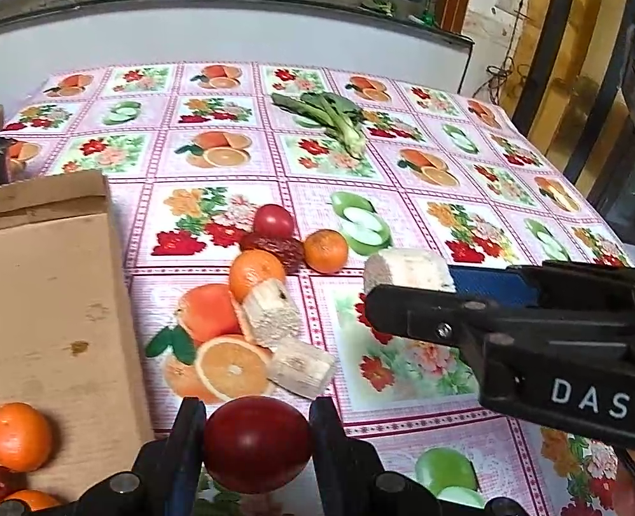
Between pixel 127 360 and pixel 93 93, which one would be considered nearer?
pixel 127 360

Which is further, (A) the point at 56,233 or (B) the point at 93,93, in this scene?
(B) the point at 93,93

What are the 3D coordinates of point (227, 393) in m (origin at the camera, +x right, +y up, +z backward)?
(-0.047, -0.072, -0.198)

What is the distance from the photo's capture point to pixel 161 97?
497 mm

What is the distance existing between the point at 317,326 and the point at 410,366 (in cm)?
6.5

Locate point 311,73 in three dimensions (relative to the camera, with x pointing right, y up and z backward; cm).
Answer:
(-0.1, 31.8, -62.5)

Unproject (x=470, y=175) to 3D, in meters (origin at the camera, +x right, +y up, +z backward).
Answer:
(0.201, 0.110, -0.479)

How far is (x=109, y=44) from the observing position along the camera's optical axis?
1.060 metres

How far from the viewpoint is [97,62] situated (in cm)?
108.5

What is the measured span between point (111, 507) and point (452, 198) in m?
0.421

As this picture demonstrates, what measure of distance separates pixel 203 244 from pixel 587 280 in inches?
9.72

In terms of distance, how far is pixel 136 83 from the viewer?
1.715ft

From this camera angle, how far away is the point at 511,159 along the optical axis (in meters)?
0.582

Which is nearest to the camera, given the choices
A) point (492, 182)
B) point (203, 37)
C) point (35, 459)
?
point (35, 459)

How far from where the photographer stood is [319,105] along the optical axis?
0.487 meters

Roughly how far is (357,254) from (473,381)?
130mm

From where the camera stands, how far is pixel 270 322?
0.699ft

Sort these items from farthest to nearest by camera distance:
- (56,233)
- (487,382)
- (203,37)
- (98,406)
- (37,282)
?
(203,37), (56,233), (37,282), (98,406), (487,382)

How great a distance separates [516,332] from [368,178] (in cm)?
32.8

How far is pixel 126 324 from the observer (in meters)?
0.179

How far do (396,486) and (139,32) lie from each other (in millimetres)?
1417

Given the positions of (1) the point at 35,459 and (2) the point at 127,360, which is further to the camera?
(2) the point at 127,360

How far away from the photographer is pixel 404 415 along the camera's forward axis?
0.688 feet
